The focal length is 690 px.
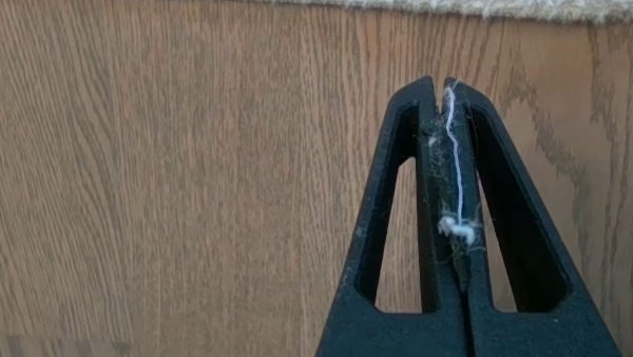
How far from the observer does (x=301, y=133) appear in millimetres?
469

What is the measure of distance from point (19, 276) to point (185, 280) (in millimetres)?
131

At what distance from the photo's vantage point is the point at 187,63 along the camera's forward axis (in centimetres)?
45.5

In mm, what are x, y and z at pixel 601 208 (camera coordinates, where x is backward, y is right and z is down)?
(-471, 203, 22)

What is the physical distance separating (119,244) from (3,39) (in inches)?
6.52

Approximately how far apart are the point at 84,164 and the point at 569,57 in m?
0.340

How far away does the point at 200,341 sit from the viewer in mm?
564

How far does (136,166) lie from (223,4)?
0.136 m

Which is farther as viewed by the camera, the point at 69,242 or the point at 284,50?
the point at 69,242

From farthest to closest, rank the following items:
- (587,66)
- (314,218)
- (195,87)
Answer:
(314,218), (195,87), (587,66)

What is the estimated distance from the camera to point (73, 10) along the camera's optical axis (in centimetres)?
44.7

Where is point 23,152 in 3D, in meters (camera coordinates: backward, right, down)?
(-0.503, -0.205, -0.019)

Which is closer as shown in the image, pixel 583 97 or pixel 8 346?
pixel 583 97

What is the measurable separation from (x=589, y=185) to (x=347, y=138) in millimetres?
172

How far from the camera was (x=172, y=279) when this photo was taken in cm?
53.8

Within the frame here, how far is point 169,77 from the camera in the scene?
1.513 ft

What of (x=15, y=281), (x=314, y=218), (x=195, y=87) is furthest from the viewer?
(x=15, y=281)

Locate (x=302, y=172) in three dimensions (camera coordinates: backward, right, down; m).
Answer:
(-0.483, -0.009, -0.004)

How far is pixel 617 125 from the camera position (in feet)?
1.449

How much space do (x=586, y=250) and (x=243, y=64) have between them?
0.278m

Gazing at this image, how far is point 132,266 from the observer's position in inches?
21.16

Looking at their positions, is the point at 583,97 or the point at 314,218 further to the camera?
the point at 314,218

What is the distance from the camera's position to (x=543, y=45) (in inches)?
16.67
